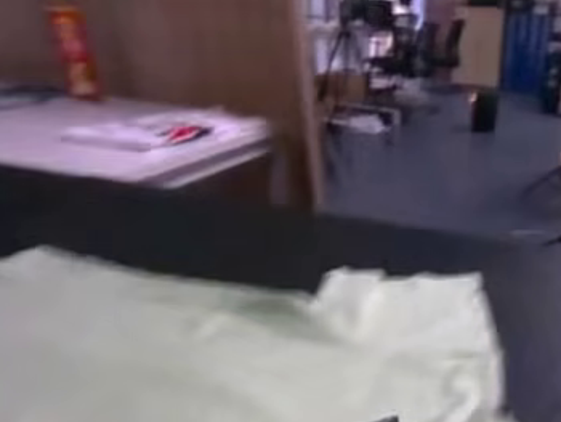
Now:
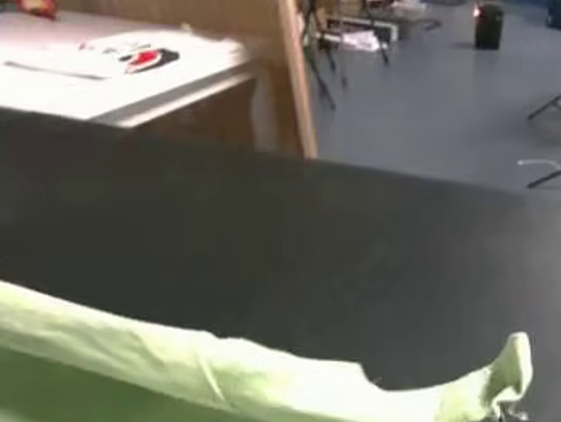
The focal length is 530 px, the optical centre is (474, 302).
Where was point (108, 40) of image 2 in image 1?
[149, 119]
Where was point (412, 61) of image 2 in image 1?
[414, 142]
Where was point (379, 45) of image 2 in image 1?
[382, 128]
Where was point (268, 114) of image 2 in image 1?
[284, 184]
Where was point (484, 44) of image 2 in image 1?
[481, 127]
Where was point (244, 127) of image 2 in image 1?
[261, 195]
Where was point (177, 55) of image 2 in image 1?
[209, 131]
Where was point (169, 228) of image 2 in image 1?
[210, 266]
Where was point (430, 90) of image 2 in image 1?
[430, 168]
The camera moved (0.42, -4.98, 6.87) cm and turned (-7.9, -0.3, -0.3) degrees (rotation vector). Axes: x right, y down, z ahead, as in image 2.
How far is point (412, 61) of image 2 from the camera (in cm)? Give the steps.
In image 1: (414, 142)
Lens distortion: small
Corrected for the turn = (414, 142) rotated by (7.9, 0.3, 0.3) degrees = (415, 58)
Disparity in x = 415 - 412 = 3 px, too small to triangulate
Depth ≈ 424.4 cm
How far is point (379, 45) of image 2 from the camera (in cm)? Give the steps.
In image 1: (382, 128)
Lens distortion: small
Corrected for the turn = (382, 128) rotated by (7.9, 0.3, 0.3) degrees = (381, 42)
Disparity in y = 42 - 45 = -3 px, too small to triangulate
Depth ≈ 441.8 cm
